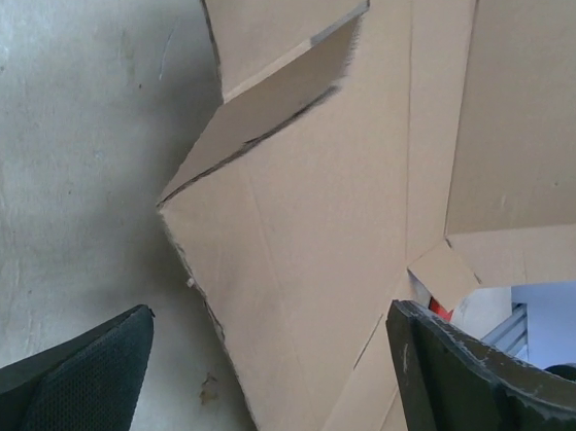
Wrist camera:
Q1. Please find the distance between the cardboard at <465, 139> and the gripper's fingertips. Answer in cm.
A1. 30.7cm

